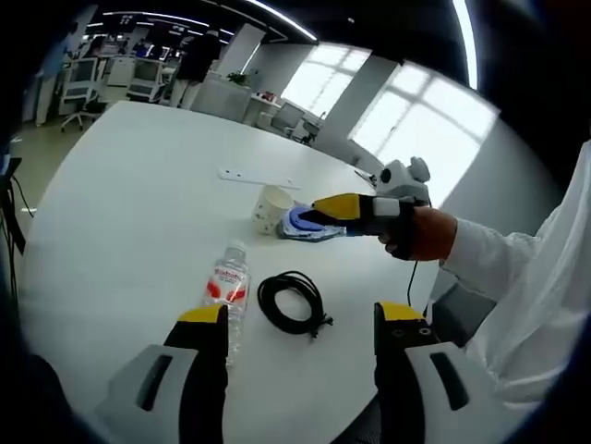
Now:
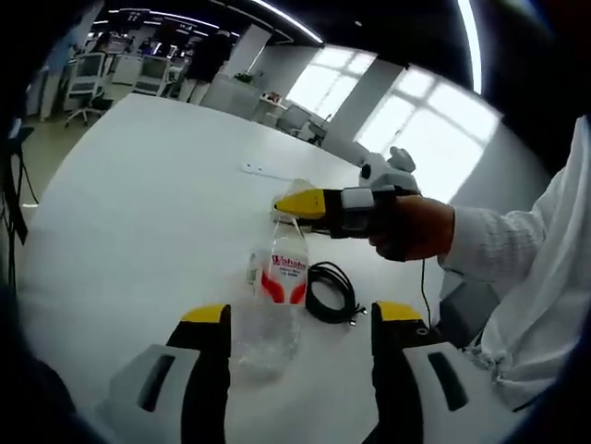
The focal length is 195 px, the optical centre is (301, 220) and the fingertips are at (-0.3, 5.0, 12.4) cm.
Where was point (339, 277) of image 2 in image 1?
[308, 286]
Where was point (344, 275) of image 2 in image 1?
[313, 284]
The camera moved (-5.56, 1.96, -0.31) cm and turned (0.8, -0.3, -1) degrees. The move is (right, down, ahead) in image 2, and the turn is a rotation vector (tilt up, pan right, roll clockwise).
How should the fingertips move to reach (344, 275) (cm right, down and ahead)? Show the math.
Same point in image 1: (313, 284)
Lens distortion: too large to triangulate
Estimated depth ≈ 33.1 cm
Right of the camera ≈ 7.7 cm
Down from the camera ≈ 9.7 cm
Offset = (right, down, depth) - fingertips = (7.7, 9.7, 33.1) - (-0.3, 5.0, 12.4) = (8.0, 4.7, 20.7) cm
If I closed now, would that point be between the fingertips? no
